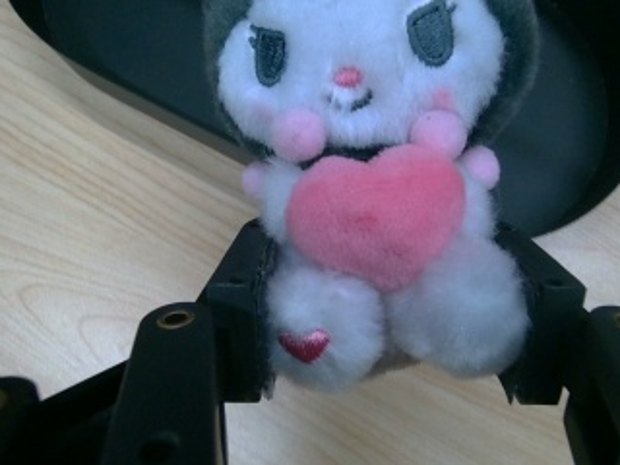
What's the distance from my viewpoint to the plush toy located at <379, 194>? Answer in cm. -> Around 5.8 centimetres
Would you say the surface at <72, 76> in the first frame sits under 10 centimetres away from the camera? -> No
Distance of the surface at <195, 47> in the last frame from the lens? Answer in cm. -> Around 20.7 centimetres
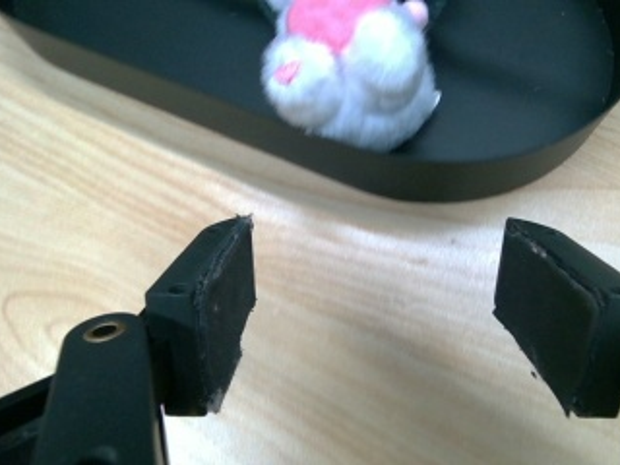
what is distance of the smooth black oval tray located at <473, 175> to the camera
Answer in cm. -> Around 13.0 centimetres
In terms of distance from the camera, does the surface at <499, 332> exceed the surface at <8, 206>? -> No
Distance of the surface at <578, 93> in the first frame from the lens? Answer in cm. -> Around 19.0 centimetres
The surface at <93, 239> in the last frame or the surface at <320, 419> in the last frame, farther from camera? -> The surface at <93, 239> in the last frame
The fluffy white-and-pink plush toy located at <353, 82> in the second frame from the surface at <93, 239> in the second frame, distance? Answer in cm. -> Around 11.4 centimetres
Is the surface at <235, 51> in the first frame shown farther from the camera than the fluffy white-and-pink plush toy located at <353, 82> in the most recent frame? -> No
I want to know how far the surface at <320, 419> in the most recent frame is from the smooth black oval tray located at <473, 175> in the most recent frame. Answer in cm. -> Around 9.0 centimetres
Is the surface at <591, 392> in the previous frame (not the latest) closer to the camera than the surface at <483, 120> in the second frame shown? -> Yes
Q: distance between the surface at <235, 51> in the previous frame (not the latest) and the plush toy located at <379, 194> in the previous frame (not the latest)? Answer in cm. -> Around 3.5 centimetres
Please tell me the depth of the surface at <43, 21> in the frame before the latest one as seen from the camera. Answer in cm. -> Around 21.4 centimetres
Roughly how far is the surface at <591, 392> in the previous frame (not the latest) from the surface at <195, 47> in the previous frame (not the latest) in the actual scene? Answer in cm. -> Around 21.0 centimetres
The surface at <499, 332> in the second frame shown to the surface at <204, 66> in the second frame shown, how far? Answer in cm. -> Around 16.0 centimetres
